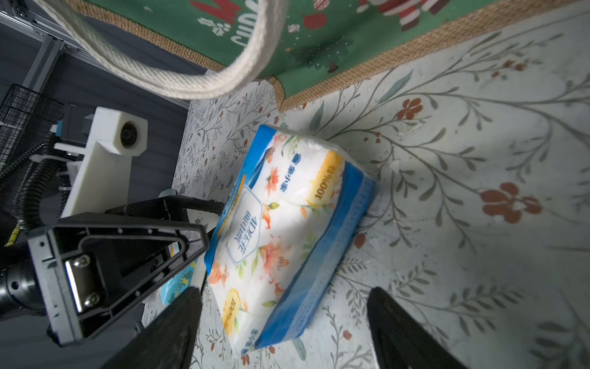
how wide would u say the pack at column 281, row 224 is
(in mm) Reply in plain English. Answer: 94 millimeters or so.
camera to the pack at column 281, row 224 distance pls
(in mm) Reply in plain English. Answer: Depth: 119 millimeters.
